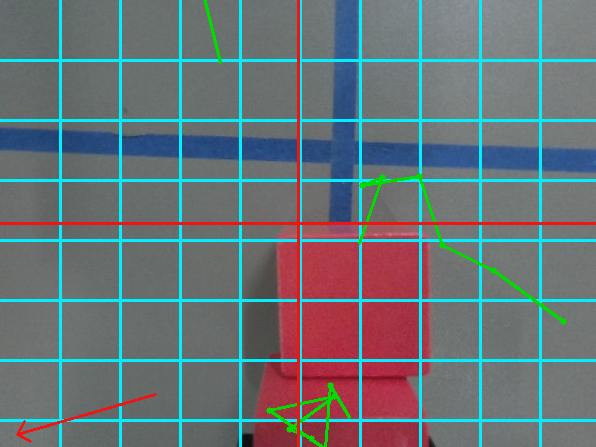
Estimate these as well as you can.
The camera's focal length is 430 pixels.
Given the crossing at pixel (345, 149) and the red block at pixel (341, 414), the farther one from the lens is the crossing.
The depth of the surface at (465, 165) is 19 cm.
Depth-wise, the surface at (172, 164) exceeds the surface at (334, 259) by 5 cm.
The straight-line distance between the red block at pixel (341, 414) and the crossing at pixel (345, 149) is 11 cm.
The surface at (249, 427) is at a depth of 20 cm.
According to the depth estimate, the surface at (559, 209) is 19 cm from the camera.
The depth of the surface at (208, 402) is 20 cm.
